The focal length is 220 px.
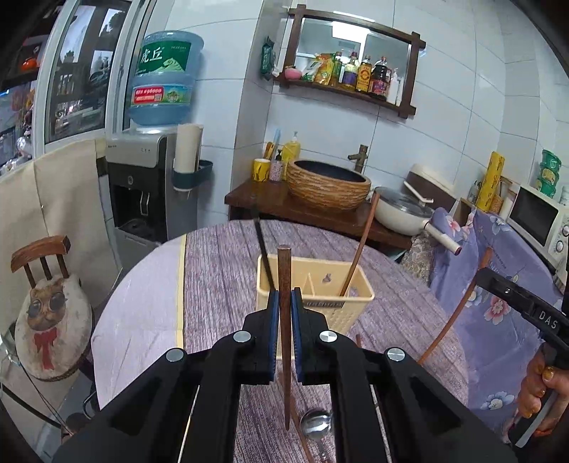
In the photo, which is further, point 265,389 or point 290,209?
point 290,209

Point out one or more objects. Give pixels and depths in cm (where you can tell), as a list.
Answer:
- water dispenser [143, 189]
- cat cushion [49, 314]
- brown wooden chopstick [285, 281]: 11.0 cm
- floral-covered seat [498, 314]
- cream utensil holder [352, 300]: 24.0 cm
- black chopstick [262, 250]

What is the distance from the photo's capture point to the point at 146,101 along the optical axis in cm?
52.7

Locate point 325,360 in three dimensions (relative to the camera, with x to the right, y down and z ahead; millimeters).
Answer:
(14, 42, 67)

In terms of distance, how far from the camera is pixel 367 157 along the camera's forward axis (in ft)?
3.575

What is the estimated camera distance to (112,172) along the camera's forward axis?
0.634m

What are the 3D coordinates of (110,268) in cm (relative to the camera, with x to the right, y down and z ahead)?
(-83.9, 13.9, 79.3)

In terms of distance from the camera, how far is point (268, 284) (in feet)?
0.864

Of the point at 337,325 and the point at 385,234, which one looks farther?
the point at 385,234

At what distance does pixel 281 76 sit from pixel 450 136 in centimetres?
101.6

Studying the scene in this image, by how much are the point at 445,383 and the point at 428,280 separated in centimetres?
59.8

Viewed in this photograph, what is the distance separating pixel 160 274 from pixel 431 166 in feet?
4.501

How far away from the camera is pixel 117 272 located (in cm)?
85.2

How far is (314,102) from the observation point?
1000 millimetres

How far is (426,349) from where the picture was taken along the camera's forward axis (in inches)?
13.52

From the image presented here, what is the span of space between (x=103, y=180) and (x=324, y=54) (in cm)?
119.0

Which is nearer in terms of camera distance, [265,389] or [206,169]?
[265,389]

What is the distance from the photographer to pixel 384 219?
0.806 m
